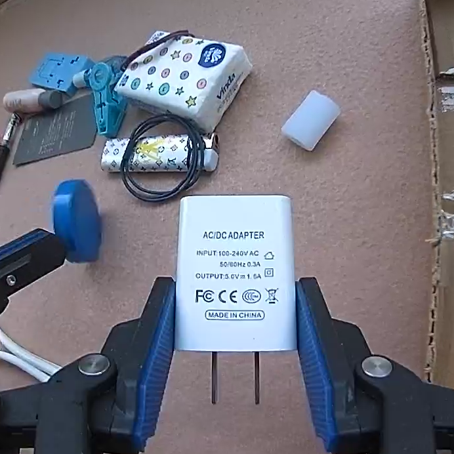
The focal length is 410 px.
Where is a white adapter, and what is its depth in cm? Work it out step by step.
Pixel: (233, 302)
Endpoints: (235, 195), (235, 351)
Apparent span = 351 - 195 = 156 px
Physical span: about 4.4 cm
Depth = focal length * physical span / apparent span = 410 * 4.4 / 156 = 11.6 cm
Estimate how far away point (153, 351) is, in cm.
8.2
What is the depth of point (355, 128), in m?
0.21
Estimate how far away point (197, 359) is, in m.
0.19
